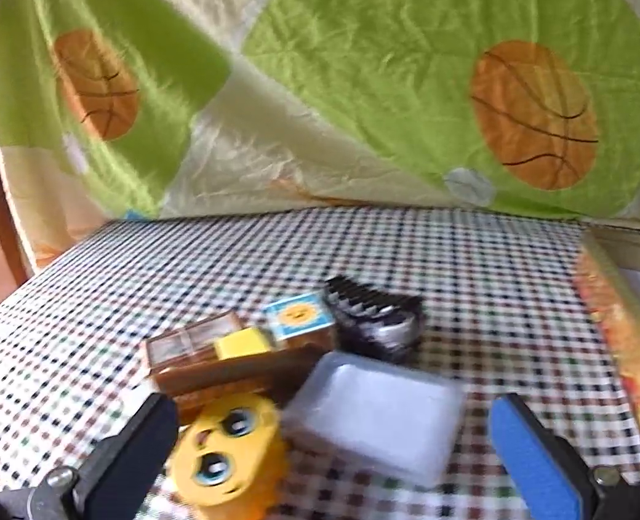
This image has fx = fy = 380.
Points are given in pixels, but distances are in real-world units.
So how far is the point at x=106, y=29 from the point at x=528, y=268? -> 21.2 inches
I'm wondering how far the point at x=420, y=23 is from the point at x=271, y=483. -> 15.1 inches
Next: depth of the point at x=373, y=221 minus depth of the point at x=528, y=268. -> 4.0 inches
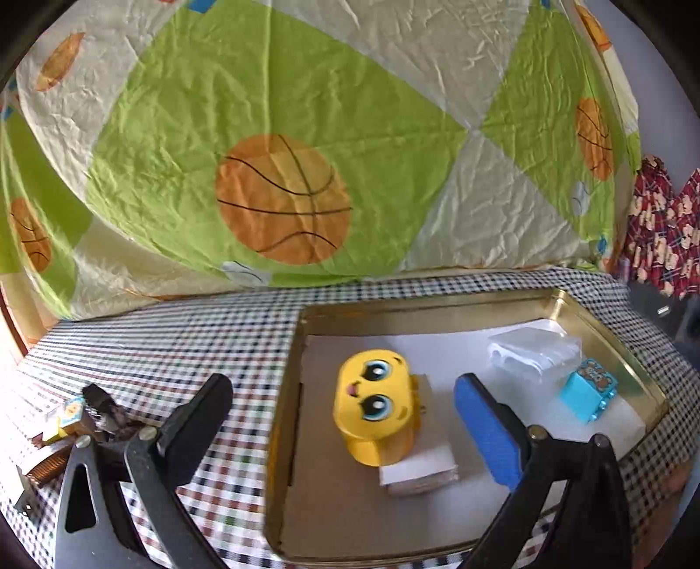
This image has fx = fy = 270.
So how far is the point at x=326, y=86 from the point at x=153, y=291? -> 14.7 inches
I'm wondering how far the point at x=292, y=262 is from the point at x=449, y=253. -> 8.2 inches
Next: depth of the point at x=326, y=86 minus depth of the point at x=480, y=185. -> -2.6 inches
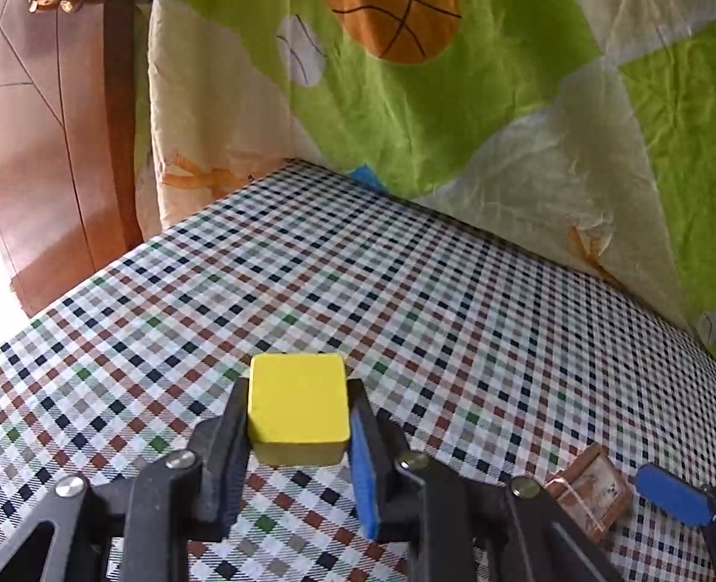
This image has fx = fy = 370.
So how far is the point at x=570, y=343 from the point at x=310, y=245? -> 8.1 inches
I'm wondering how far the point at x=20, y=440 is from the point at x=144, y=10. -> 16.9 inches
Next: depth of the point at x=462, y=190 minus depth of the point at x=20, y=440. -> 7.7 inches
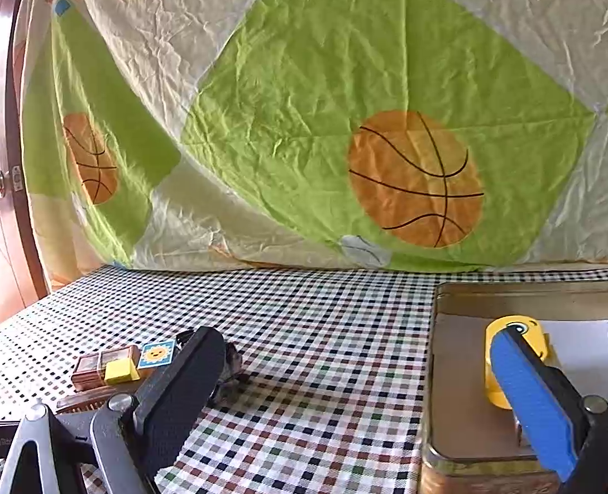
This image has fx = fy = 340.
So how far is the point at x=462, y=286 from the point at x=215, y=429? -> 9.4 inches
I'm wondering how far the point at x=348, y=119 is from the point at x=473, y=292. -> 8.9 inches
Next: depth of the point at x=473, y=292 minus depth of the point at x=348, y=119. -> -3.2 inches
